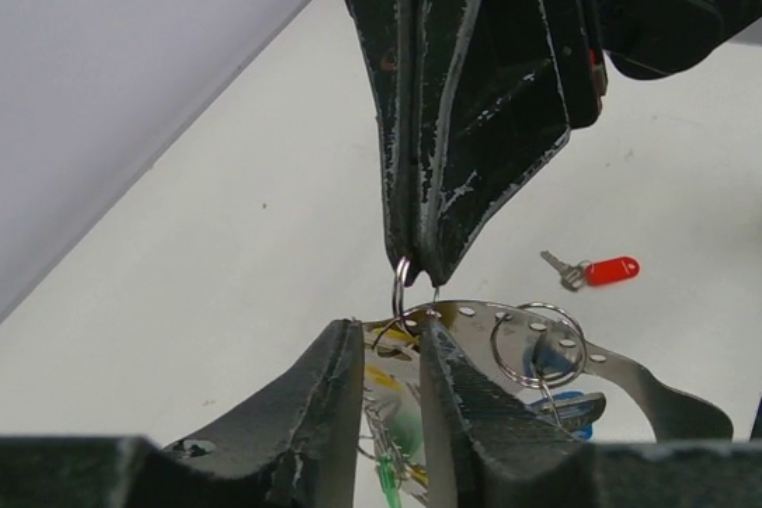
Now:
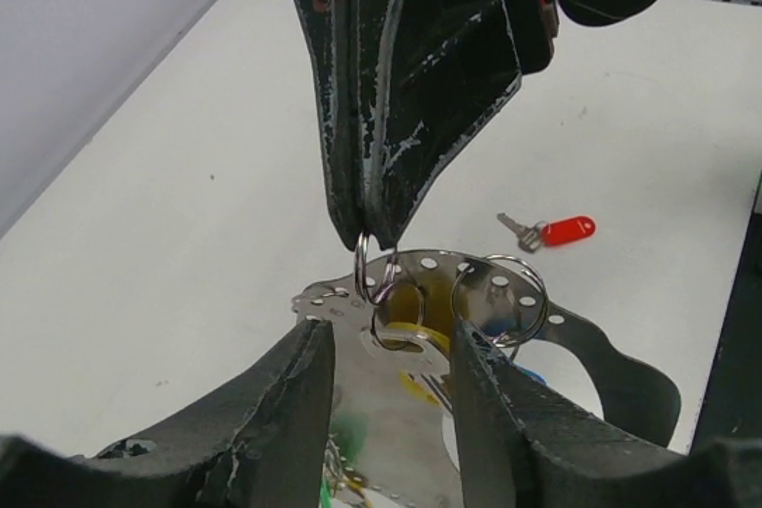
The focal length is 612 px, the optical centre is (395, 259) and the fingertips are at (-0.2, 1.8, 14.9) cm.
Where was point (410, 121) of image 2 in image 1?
[464, 170]
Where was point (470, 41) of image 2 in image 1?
[523, 98]
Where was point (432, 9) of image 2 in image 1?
[489, 67]
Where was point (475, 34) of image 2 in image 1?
[527, 92]
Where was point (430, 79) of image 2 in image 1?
[484, 132]
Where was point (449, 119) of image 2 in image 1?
[500, 169]
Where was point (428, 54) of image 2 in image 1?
[483, 109]
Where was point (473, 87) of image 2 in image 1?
[524, 140]
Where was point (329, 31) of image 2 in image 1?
[394, 88]
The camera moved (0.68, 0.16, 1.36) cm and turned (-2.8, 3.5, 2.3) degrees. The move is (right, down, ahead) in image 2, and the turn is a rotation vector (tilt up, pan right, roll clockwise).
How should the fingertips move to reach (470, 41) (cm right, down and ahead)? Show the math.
Match in image 1: (523, 98)
Lens distortion: small
Corrected for the turn = (523, 98) rotated by (2.8, -3.5, -2.3) degrees = (479, 63)
Disparity in y = 63 - 41 = 22 px
Pixels from centre = 63 - 259 = -196 px
Depth = (focal length * move down - pixels from centre * move ahead) / disparity = (612 * 0.16 - (-196) * 1.36) / 22 = (97.92 - (-266.56)) / 22 = 364.48 / 22 = 16.6 cm
Right of the camera = (x - centre x) * depth / focal length = (470 - 395) * 16.6 / 612 = 2.0 cm
Down from the camera = (y - centre y) * depth / focal length = (41 - 259) * 16.6 / 612 = -5.9 cm
From the fingertips = (right, down, depth) - fingertips = (2.0, -5.9, 16.6) - (-0.2, 1.8, 14.9) = (2.2, -7.7, 1.7) cm
Would the fingertips close on that exact spot? no
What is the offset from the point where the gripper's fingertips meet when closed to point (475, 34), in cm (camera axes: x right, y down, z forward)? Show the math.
Match in image 1: (527, 92)
Lens distortion: small
Corrected for the turn = (527, 92) rotated by (2.8, -3.5, -2.3) degrees = (483, 57)
Disparity in y = 57 - 34 = 23 px
Pixels from centre = 57 - 259 = -202 px
Depth = (focal length * move down - pixels from centre * move ahead) / disparity = (612 * 0.16 - (-202) * 1.36) / 23 = (97.92 - (-274.72)) / 23 = 372.64 / 23 = 16.2 cm
Right of the camera = (x - centre x) * depth / focal length = (475 - 395) * 16.2 / 612 = 2.1 cm
Down from the camera = (y - centre y) * depth / focal length = (34 - 259) * 16.2 / 612 = -6.0 cm
From the fingertips = (right, down, depth) - fingertips = (2.1, -6.0, 16.2) - (-0.2, 1.8, 14.9) = (2.3, -7.8, 1.3) cm
Would the fingertips close on that exact spot? no
